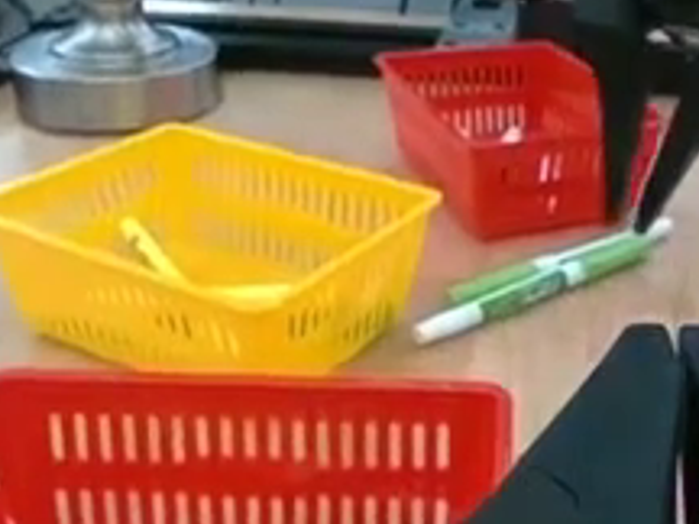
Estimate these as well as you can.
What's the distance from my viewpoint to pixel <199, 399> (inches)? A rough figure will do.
Its depth is about 13 in.
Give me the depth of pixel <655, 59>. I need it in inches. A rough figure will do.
I'd say 14 in.
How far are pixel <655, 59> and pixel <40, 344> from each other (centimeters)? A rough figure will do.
That's roughly 27 cm.
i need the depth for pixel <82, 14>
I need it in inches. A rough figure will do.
Depth: 27 in.
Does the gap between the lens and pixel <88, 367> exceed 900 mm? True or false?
False
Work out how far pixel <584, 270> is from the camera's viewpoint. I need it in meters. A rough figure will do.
About 0.47 m from the camera.
